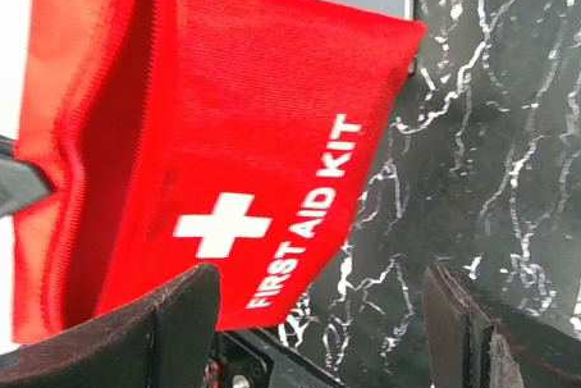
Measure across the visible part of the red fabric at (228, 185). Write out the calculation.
Real size ≈ 13.3 cm
Edge pixels: (21, 118), (348, 225)
Size in pixels = √((348 − 21)² + (225 − 118)²) = 344 px
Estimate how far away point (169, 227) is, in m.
0.18
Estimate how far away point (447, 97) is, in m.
0.33
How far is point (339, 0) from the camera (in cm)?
26.8
